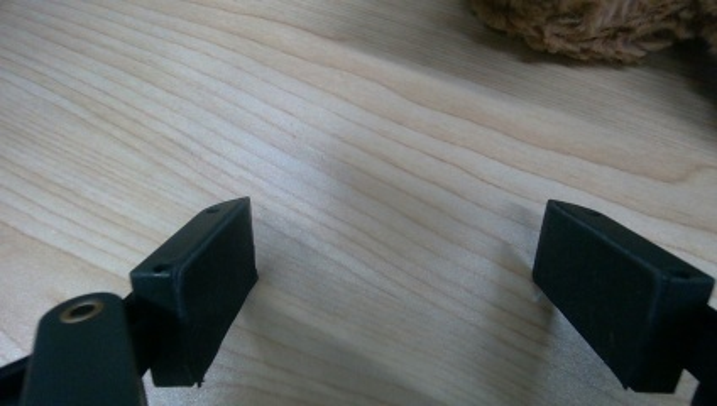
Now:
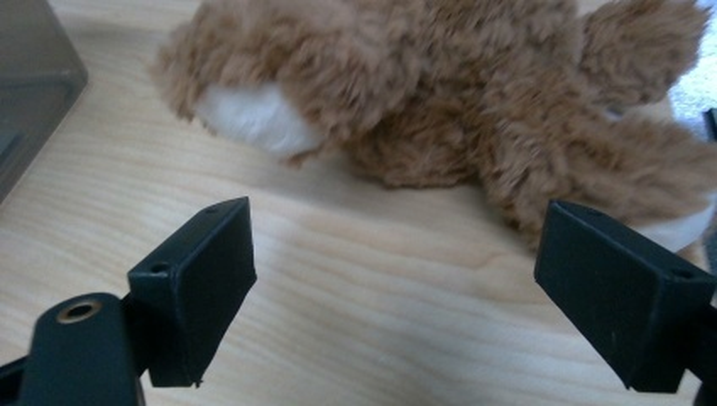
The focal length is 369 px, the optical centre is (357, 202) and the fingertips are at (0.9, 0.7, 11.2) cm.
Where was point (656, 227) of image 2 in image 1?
out of view
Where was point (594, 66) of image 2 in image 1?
out of view
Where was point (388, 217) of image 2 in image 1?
[529, 98]
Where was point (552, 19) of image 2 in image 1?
out of view
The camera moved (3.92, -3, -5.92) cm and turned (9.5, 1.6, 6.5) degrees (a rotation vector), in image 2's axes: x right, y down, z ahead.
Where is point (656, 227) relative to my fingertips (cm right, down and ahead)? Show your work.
Same point in image 1: out of view, so can't triangulate
Estimated depth ≈ 14.3 cm
Right of the camera = (x - centre x) * depth / focal length = (656 - 357) * 14.3 / 369 = 11.6 cm
Down from the camera = (y - centre y) * depth / focal length = (227 - 202) * 14.3 / 369 = 1.0 cm
Offset = (right, down, depth) - fingertips = (11.6, 1.0, 14.3) - (0.9, 0.7, 11.2) = (10.7, 0.3, 3.1) cm
Between the fingers? no
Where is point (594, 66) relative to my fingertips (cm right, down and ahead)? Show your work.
Same point in image 1: out of view, so can't triangulate
Estimated depth ≈ 19.1 cm
Right of the camera = (x - centre x) * depth / focal length = (594 - 357) * 19.1 / 369 = 12.3 cm
Down from the camera = (y - centre y) * depth / focal length = (66 - 202) * 19.1 / 369 = -7.0 cm
Offset = (right, down, depth) - fingertips = (12.3, -7.0, 19.1) - (0.9, 0.7, 11.2) = (11.4, -7.7, 7.9) cm
Between the fingers? no
